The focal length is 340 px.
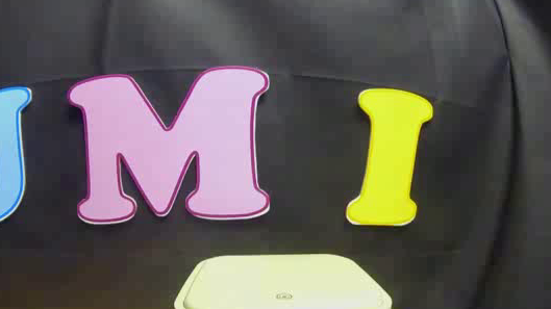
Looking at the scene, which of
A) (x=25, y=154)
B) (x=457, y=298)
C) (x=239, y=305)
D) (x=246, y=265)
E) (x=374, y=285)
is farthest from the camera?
(x=457, y=298)

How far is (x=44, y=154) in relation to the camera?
1.685 feet

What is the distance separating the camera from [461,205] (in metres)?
0.651

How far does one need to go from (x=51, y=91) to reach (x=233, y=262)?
476 mm

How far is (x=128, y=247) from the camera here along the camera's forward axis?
560 millimetres

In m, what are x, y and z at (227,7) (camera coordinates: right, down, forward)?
(-0.072, -0.311, 0.559)

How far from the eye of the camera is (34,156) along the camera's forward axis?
510 mm

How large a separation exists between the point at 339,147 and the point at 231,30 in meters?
0.301

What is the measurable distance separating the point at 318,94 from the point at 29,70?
1.744 ft

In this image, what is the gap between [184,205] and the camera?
56.7cm

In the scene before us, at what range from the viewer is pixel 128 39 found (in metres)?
0.533

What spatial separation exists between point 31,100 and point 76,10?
215 mm

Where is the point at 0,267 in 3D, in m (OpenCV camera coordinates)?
(-0.607, 0.242, 0.517)

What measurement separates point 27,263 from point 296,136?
2.034 feet

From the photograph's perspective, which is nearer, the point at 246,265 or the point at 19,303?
the point at 246,265

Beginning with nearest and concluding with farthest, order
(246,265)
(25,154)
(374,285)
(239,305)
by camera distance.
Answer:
1. (239,305)
2. (374,285)
3. (246,265)
4. (25,154)

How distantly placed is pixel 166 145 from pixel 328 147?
0.281 metres

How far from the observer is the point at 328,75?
58.6 centimetres

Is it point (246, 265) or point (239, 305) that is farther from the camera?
point (246, 265)

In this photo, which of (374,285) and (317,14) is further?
(317,14)

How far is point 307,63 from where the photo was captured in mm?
580

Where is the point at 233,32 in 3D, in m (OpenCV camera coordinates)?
(-0.063, -0.251, 0.562)

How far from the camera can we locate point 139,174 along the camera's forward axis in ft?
1.794
